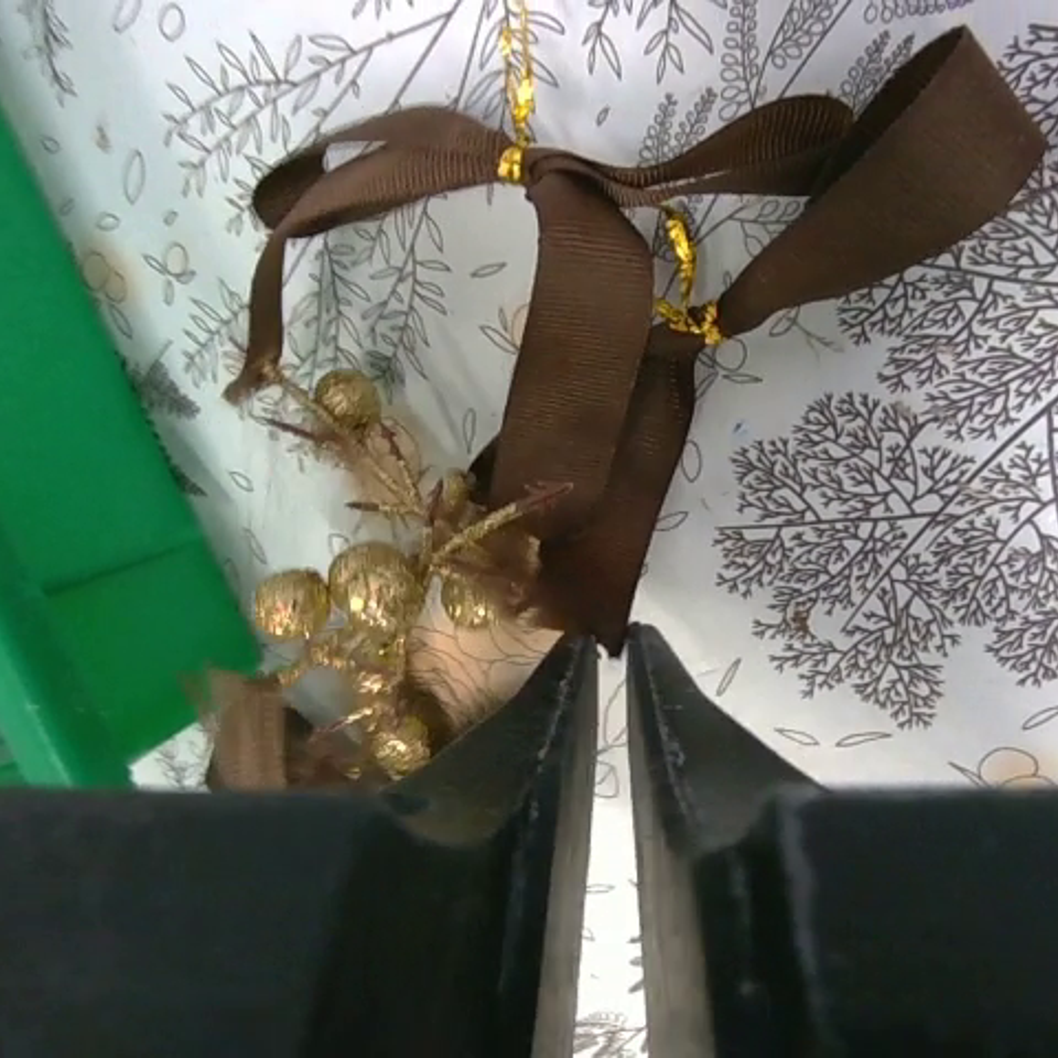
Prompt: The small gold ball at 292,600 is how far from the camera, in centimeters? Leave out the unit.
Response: 15.9

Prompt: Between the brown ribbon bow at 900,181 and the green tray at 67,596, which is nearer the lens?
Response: brown ribbon bow

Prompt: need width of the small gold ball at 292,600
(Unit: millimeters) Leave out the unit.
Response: 14

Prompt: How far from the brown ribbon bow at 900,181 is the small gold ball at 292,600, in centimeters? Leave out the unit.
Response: 12.3

